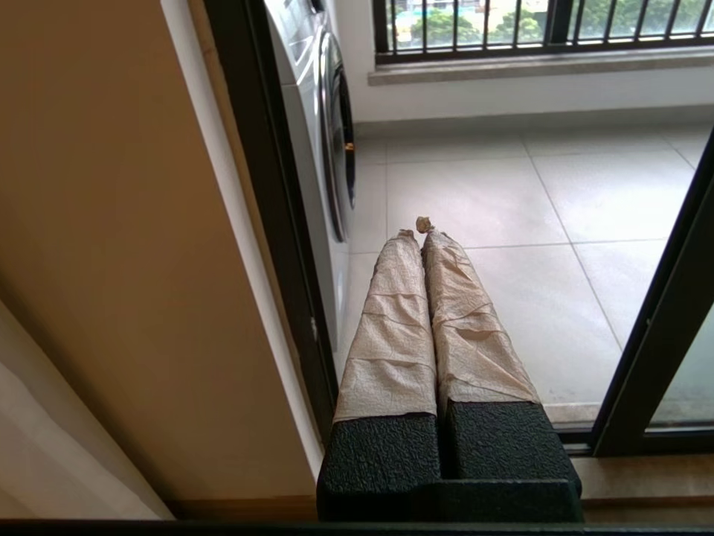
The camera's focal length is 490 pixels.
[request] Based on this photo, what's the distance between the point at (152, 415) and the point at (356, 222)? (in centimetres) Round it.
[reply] 107
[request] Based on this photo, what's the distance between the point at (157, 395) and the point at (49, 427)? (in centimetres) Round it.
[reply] 14
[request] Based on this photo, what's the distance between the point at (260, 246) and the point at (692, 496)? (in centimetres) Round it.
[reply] 92
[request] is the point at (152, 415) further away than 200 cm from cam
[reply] No
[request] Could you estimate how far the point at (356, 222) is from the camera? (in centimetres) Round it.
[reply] 169
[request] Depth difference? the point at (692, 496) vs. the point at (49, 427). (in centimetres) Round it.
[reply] 29
